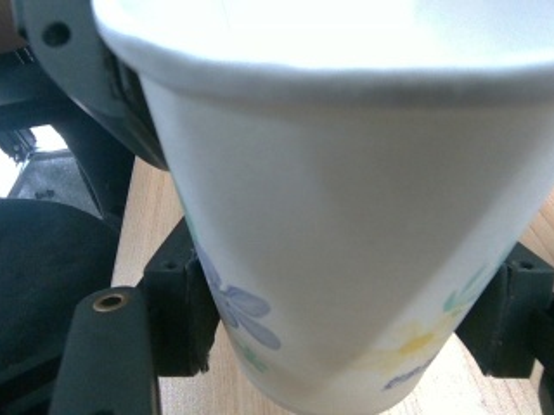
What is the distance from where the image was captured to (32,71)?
14.40 inches

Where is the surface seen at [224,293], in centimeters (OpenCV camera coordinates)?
(-0.9, 1.5, 6.8)

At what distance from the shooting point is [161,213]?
0.735ft

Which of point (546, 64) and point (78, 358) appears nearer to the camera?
point (546, 64)

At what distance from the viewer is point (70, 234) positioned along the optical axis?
27.6cm

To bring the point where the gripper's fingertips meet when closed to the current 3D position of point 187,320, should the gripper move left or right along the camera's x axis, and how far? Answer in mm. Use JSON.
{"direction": "left", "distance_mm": 32}

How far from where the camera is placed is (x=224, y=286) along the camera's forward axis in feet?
0.22

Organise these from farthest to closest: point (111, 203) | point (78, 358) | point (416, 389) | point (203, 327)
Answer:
point (111, 203) → point (416, 389) → point (203, 327) → point (78, 358)

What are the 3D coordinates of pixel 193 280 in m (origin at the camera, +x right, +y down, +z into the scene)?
(-0.017, 0.015, 0.078)

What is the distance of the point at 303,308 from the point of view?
60 mm

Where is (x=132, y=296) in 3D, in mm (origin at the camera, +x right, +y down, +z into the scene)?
(-27, 17, 73)

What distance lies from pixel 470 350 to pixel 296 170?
7.1 centimetres

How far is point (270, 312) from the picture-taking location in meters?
0.06

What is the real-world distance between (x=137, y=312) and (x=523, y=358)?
0.08 metres

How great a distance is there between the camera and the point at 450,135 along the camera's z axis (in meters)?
0.04

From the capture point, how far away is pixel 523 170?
41 millimetres

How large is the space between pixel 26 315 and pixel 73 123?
0.21 meters

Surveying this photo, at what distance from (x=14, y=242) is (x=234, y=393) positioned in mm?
206

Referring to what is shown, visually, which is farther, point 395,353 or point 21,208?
point 21,208

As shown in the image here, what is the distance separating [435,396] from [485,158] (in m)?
0.14

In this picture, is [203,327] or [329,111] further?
[203,327]

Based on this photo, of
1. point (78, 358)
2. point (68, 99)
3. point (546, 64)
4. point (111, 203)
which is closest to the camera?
point (546, 64)

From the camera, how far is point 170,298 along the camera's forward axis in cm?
7.6

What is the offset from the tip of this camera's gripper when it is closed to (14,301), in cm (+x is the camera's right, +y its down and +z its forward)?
(-17.0, 5.0, 11.9)

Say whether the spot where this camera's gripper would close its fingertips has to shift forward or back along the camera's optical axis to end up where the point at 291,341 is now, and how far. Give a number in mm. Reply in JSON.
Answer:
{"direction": "back", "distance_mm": 44}

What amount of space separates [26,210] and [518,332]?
0.32 m

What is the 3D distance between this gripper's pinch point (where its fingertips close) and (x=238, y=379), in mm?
86
